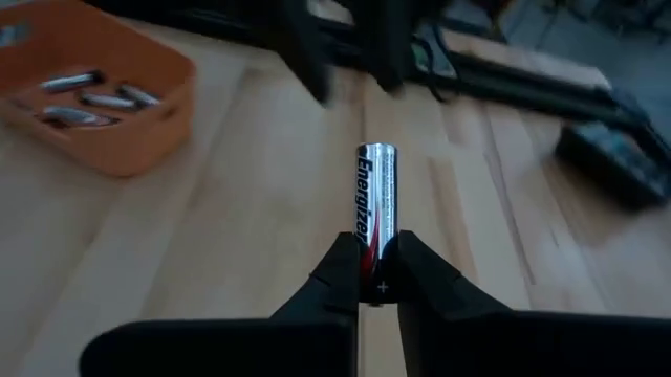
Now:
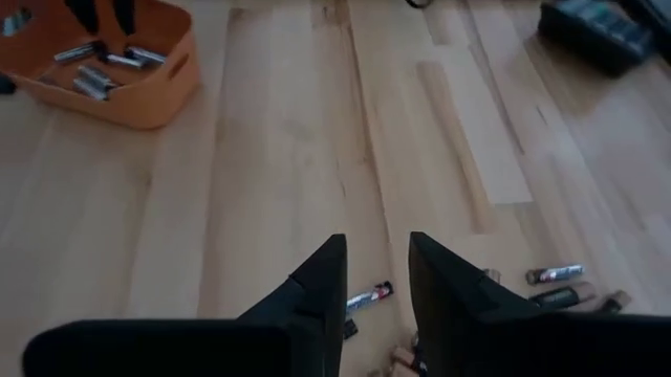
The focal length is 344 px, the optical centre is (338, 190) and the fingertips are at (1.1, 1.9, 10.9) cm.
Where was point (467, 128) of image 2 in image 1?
[472, 240]
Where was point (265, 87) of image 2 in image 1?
[260, 153]
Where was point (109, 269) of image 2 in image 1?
out of view
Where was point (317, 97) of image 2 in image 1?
[313, 175]
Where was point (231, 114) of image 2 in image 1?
[214, 176]
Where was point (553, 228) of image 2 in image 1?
out of view
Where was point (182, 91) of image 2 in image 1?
[165, 142]
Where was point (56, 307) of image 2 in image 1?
out of view
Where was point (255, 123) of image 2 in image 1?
[238, 191]
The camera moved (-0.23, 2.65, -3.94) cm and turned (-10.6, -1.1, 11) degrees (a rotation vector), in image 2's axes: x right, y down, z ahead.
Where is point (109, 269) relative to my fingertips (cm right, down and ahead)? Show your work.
Same point in image 1: out of view, so can't triangulate
Estimated depth ≈ 23.5 cm
Right of the camera ≈ -15.8 cm
Down from the camera ≈ 5.5 cm
From the fingertips = (right, down, depth) - fingertips = (-15.8, 5.5, 23.5) - (1.1, 1.9, 10.9) = (-16.9, 3.6, 12.6) cm
Between the fingers? no
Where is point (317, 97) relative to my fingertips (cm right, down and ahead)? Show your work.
Same point in image 1: (313, 175)
Lens distortion: small
Without the rotation = (313, 175) rotated by (10.6, 1.1, -11) degrees = (310, 115)
Shift in y = 115 - 97 = 18 px
Pixels from centre = 115 - 190 = -75 px
Depth = (focal length × move down - pixels from centre × move ahead) / shift = (344 × 2.65 - (-75) × (-3.94)) / 18 = (911.6 - 295.5) / 18 = 616.1 / 18 = 34.2 cm
Right of the camera = (x - centre x) × depth / focal length = (317 - 338) × 34.2 / 344 = -2.1 cm
Down from the camera = (y - centre y) × depth / focal length = (97 - 190) × 34.2 / 344 = -9.2 cm
From the fingertips = (right, down, depth) - fingertips = (-2.1, -9.2, 34.2) - (1.1, 1.9, 10.9) = (-3.2, -11.1, 23.3) cm
Between the fingers? no
